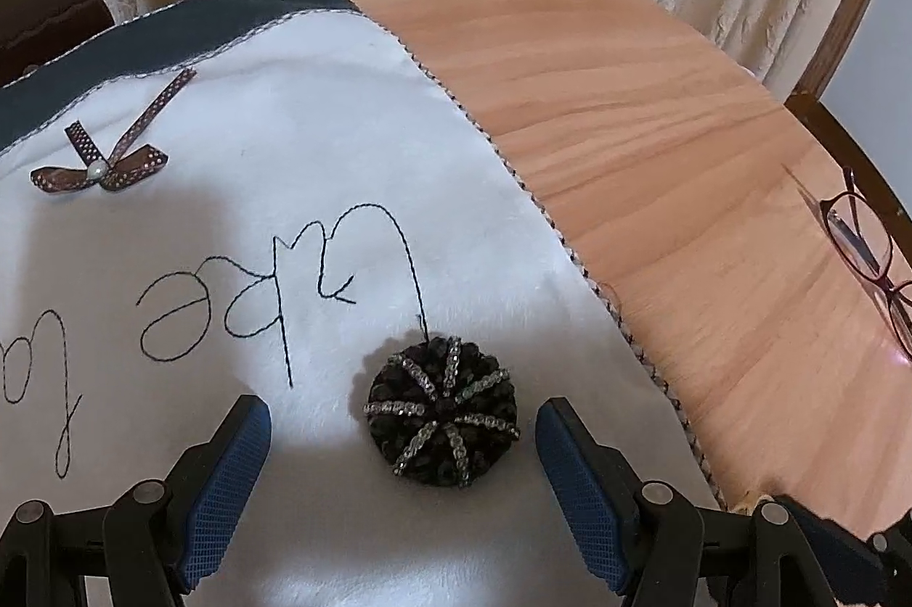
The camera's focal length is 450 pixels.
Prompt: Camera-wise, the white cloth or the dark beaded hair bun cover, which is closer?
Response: the dark beaded hair bun cover

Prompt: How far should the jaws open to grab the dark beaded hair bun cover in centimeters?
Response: about 4.0 cm

